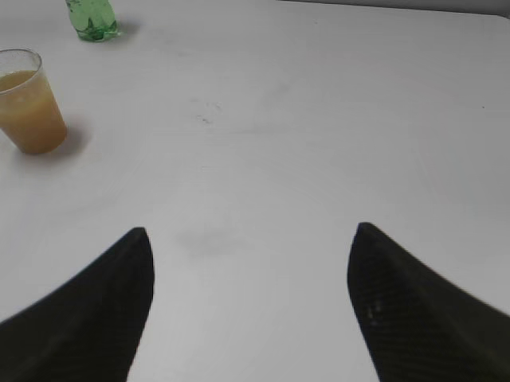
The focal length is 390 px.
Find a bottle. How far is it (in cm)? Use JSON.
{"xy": [92, 16], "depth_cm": 54.6}
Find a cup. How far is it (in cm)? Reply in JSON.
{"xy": [30, 117], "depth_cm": 39.2}
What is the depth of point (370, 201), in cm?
38.4
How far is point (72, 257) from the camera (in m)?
0.352
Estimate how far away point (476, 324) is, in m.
0.071
